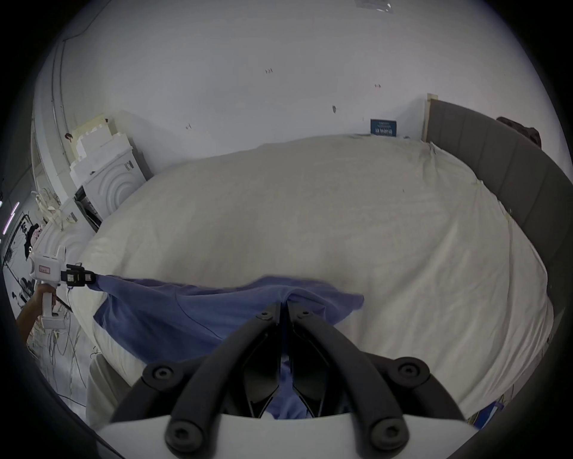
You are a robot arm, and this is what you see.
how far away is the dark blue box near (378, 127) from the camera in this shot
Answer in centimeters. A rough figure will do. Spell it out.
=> Eighty-two centimetres
